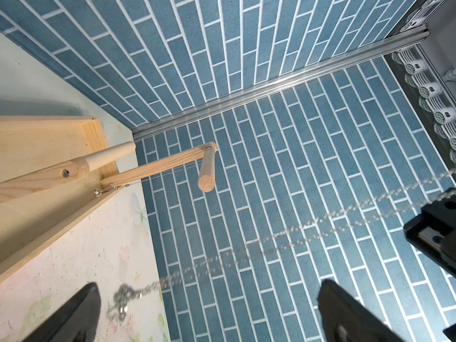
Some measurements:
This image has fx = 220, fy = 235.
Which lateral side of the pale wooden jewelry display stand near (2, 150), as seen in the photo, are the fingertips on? Right.
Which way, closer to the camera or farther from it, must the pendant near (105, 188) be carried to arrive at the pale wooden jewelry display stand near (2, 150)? Closer.
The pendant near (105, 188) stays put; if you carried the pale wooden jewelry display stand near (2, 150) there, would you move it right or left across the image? Right.
